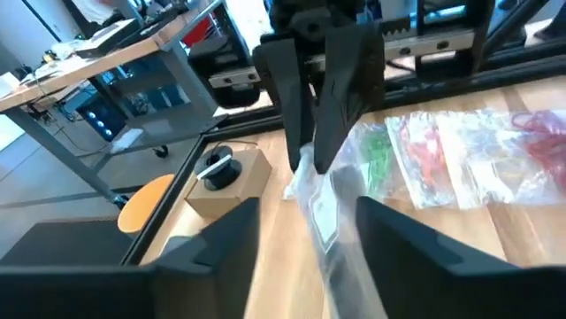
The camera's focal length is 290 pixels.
1. The small cardboard box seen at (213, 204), relative to the gripper: left side or right side?
From the hand's current position, the small cardboard box is to the left.
2. Along the approach vector, what's the offset from the TCP to the small cardboard box, in inches?
Along the gripper's pointing direction, the small cardboard box lies ahead of the fingertips by 11.8 inches.
